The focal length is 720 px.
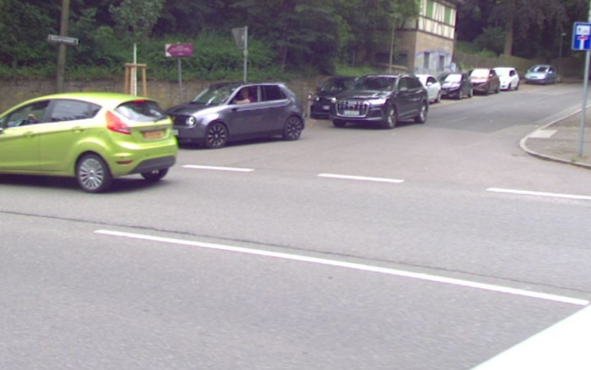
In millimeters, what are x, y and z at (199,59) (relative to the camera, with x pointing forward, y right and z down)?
(25661, -3479, -4425)

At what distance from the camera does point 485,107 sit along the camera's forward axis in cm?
3556

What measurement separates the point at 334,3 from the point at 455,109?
739 cm

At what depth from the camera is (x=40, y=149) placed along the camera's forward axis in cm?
1084

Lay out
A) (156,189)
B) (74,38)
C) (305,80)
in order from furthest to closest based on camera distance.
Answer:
(305,80), (74,38), (156,189)

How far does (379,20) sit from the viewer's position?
38538mm

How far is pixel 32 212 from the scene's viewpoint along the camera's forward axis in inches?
356

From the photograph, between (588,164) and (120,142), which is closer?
(120,142)

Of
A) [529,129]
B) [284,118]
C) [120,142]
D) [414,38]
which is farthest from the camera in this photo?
[414,38]

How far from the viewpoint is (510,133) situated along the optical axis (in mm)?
24443

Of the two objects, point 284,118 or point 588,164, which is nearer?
point 588,164

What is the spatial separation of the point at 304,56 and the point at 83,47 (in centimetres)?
1307

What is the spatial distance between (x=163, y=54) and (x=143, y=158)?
1599 cm

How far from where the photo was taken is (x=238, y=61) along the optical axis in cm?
2650

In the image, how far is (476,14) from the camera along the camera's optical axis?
67.2m

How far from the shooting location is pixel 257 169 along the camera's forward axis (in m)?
13.4

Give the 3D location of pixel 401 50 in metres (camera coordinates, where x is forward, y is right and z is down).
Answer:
(43.65, 6.41, -7.97)

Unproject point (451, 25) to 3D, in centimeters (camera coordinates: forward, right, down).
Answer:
(4836, 1039, -1041)

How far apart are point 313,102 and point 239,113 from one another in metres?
9.56

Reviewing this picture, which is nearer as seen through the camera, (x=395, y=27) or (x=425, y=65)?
(x=395, y=27)

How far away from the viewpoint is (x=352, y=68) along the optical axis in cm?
3848

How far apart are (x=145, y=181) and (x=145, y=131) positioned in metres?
0.68

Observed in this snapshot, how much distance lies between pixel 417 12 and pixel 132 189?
31708 millimetres
